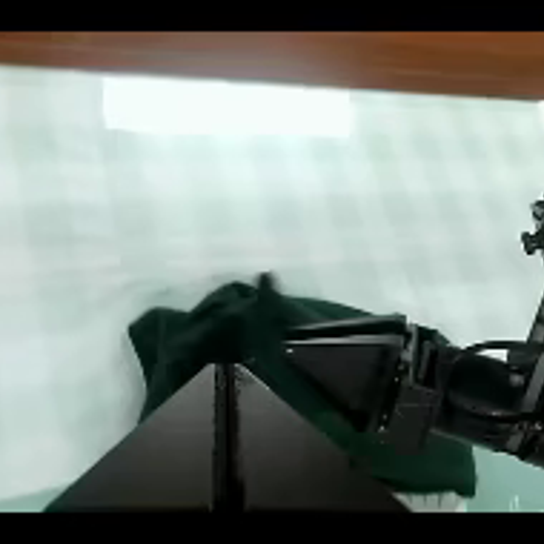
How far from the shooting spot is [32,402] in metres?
0.50

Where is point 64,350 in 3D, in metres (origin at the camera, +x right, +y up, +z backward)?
(-0.161, -0.061, -0.526)

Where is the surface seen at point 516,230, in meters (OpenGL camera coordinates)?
(0.297, 0.050, -0.854)

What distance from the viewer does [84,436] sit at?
1.667 ft

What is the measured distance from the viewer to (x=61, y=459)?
494mm

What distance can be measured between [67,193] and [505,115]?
2.018ft

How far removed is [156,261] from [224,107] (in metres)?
0.20

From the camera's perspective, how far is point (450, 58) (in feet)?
2.96

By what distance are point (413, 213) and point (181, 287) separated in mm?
307

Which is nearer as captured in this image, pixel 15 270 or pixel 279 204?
pixel 15 270

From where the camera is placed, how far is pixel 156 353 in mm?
557

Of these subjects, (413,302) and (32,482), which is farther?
(413,302)

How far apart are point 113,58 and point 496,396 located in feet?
1.53

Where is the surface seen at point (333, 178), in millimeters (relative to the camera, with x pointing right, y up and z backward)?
(65, 99, -739)

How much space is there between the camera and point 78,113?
617 millimetres

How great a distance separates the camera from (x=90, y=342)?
53.9cm

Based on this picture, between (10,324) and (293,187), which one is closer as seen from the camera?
(10,324)

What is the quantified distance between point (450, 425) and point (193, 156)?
36.5 centimetres

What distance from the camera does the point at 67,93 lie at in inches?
24.40

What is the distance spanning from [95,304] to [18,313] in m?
0.06

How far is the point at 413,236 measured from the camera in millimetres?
764
